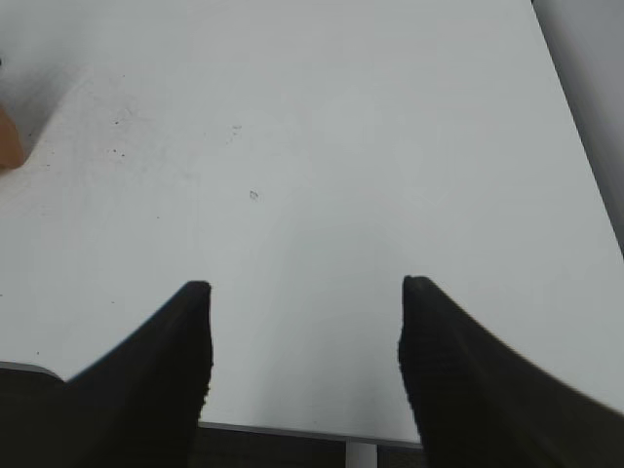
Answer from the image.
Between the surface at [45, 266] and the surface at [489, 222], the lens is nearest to the surface at [45, 266].
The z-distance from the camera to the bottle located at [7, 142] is 38.7cm.
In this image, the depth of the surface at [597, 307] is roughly 37.1cm.
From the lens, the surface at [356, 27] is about 56.4cm away.
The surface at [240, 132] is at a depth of 45.1cm.
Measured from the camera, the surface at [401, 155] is 45.0cm away.
